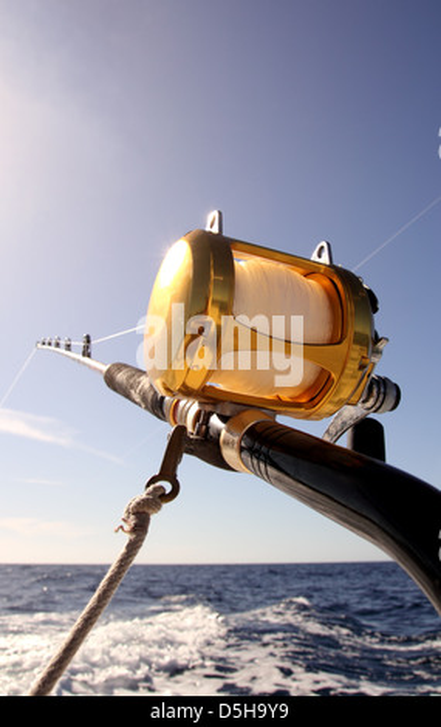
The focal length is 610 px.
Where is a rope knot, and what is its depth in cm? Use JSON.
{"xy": [141, 509], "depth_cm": 43.2}
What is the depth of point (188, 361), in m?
0.426
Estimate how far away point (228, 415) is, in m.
0.461
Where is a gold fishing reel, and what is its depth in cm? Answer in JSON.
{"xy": [259, 327], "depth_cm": 43.6}
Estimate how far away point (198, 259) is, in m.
0.431
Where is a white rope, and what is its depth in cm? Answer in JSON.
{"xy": [105, 587], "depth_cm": 40.7}
